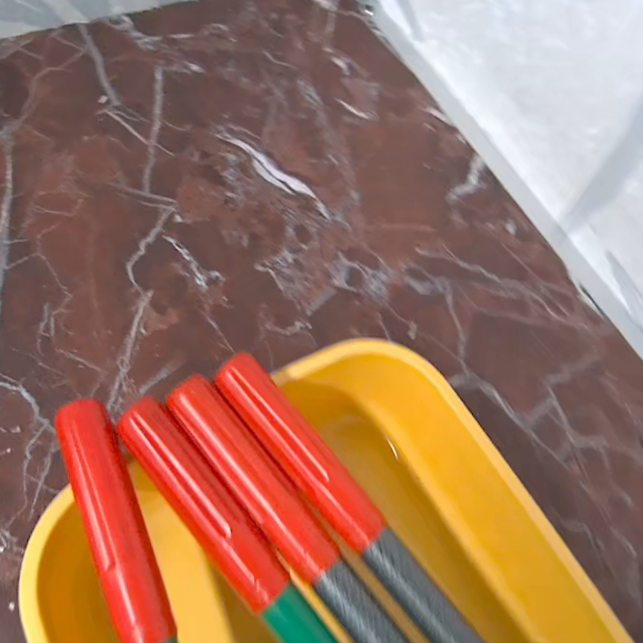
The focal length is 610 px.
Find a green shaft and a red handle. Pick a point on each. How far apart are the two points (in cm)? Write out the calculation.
Green shaft: at (293, 620), depth: about 28.8 cm
Red handle: at (275, 419), depth: about 31.5 cm
Difference in the image plane: about 8.5 cm
Depth difference = 31.5 - 28.8 = 2.7 cm
Straight-line distance = sqrt(difference in the image plane^2 + depth difference^2) = sqrt(8.5^2 + 2.7^2) = 8.9 cm
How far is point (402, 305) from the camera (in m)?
0.474
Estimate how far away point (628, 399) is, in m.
0.463
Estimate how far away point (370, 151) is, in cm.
54.8
